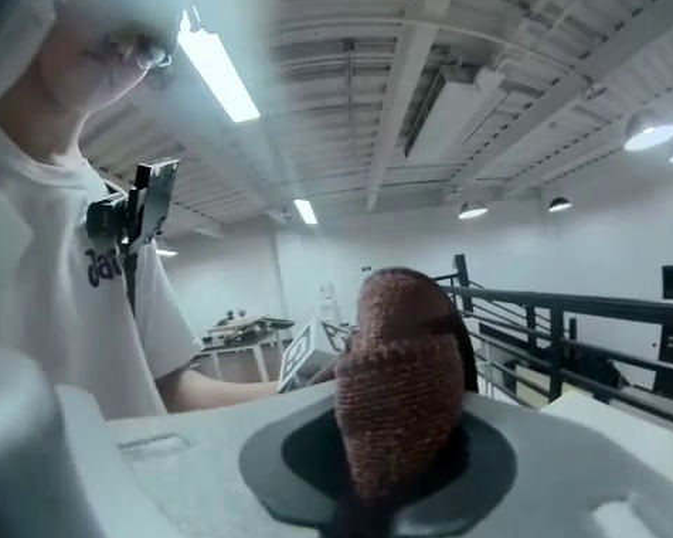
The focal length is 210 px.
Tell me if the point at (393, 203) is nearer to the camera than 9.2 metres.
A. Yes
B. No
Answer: A
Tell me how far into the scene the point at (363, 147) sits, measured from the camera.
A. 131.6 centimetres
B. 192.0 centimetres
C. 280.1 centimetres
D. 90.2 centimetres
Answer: C
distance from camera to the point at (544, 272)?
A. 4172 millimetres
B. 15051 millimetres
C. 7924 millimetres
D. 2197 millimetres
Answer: A
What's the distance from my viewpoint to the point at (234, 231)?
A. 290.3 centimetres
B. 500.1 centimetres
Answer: B
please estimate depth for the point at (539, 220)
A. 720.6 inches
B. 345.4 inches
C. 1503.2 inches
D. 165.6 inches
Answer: D
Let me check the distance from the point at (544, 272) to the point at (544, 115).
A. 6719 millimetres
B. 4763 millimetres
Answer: B
